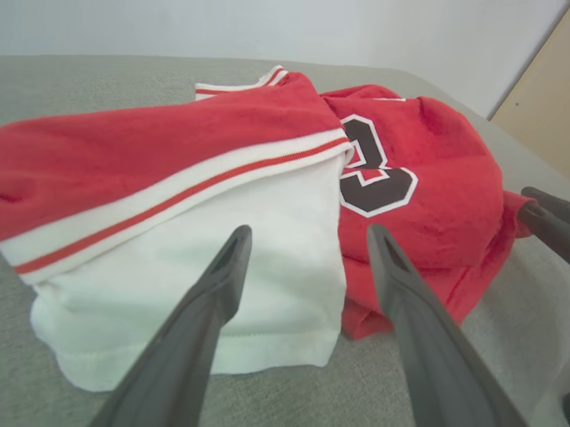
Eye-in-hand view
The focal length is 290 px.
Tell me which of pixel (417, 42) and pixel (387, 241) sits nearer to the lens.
Pixel (387, 241)

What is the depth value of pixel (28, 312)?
12.4 cm

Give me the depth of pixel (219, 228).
14.0 cm

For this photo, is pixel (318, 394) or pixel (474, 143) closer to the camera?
Pixel (318, 394)

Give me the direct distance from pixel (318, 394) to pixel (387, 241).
9.3 cm

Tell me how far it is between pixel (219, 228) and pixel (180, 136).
4.8 cm

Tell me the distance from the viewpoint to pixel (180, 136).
14.2 cm

